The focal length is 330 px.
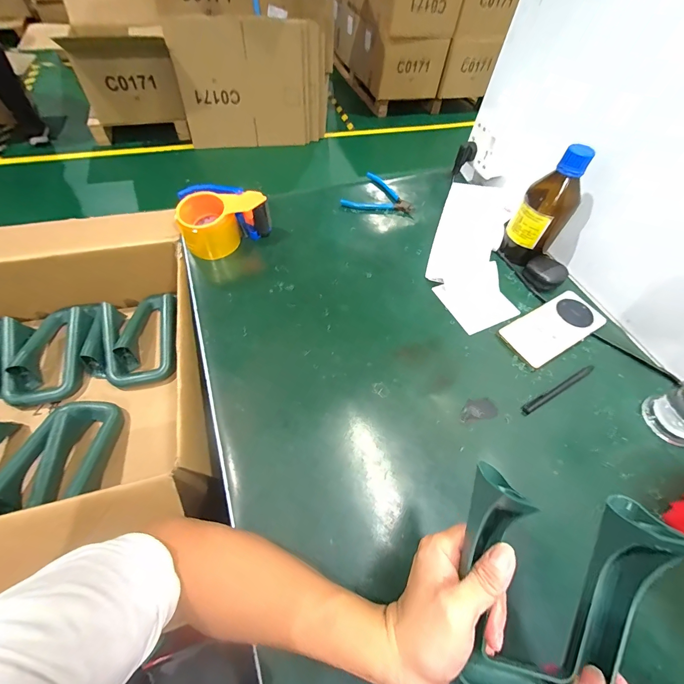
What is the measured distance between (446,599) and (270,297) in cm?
42.1

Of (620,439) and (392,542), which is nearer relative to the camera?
(392,542)

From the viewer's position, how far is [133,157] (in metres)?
1.876

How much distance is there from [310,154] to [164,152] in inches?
33.91

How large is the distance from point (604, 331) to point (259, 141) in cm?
226.2

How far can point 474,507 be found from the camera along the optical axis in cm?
24.6

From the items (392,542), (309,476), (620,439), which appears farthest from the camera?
(620,439)

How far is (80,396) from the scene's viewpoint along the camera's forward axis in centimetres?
54.4

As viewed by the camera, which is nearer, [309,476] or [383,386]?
[309,476]

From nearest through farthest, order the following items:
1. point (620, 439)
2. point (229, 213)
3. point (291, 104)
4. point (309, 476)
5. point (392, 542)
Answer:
point (392, 542) → point (309, 476) → point (620, 439) → point (229, 213) → point (291, 104)

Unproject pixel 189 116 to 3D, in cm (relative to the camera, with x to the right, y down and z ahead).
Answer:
(-90.6, -134.3, 194.7)

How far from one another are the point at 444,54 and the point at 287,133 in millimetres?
1197

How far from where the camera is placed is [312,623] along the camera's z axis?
24.6cm

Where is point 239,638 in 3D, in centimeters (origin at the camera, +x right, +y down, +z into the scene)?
(-7.8, 22.4, 24.8)

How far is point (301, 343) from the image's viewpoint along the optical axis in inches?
18.42

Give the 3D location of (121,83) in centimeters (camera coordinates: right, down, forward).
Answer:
(-120.0, -141.0, 178.2)

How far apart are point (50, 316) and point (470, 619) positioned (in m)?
0.771

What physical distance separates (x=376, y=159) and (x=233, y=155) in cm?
89.4

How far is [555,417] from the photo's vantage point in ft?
1.406

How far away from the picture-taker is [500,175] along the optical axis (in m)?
0.664

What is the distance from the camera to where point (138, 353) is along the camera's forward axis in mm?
582

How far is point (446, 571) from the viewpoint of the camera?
23.7 cm

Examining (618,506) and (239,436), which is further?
(239,436)
